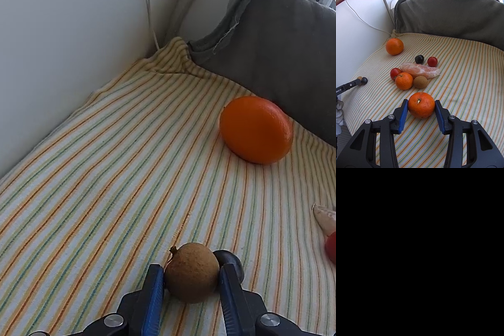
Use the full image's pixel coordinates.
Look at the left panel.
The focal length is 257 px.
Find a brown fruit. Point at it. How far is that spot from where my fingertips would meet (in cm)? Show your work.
Where the fingertips would meet: pixel (191, 272), depth ≈ 13.1 cm
Brown fruit: pixel (191, 272), depth ≈ 11.0 cm
Ahead = object depth - fingertip depth = 11.0 - 13.1 = -2.1 cm
Right of the fingertips ≈ 0.0 cm
Down from the fingertips ≈ -0.5 cm
Straight-line distance = √(ahead² + right² + down²) = √((-2.1)² + 0.0² + (-0.5)²) = 2.2 cm
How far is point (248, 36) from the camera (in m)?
0.295
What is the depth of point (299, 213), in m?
0.222
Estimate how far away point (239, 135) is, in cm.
22.7
